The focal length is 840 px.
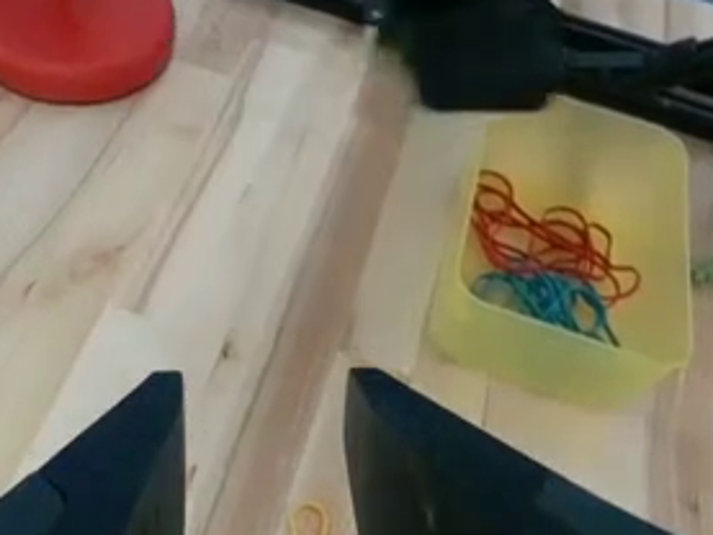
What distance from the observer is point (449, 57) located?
1.169 feet

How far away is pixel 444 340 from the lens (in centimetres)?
50.8

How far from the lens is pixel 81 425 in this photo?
417 millimetres

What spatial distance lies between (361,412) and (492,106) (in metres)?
0.290

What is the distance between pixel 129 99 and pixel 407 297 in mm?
234

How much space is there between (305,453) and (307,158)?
217 mm

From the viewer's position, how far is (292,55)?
24.98 inches

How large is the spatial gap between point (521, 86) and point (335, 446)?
20.8 centimetres

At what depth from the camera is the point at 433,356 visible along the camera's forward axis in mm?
504

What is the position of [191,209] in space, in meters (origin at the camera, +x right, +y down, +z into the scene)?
(-0.105, -0.037, 0.521)

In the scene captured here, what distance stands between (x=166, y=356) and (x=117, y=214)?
0.344 feet

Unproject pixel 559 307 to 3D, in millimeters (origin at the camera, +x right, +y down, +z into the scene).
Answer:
(121, 24, 546)

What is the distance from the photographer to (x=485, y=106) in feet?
1.216

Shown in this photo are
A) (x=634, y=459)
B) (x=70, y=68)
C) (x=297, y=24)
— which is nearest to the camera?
(x=634, y=459)

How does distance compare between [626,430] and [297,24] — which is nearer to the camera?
[626,430]

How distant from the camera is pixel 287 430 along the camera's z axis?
1.473 ft

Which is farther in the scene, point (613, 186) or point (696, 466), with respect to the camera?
point (613, 186)

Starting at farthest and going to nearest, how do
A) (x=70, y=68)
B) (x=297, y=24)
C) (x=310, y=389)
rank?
(x=297, y=24)
(x=70, y=68)
(x=310, y=389)

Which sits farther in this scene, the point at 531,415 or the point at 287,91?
the point at 287,91

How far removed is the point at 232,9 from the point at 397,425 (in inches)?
24.11

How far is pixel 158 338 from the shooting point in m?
0.460

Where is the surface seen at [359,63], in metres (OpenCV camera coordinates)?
(-0.001, -0.156, 0.647)

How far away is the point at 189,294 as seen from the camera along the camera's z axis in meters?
0.483
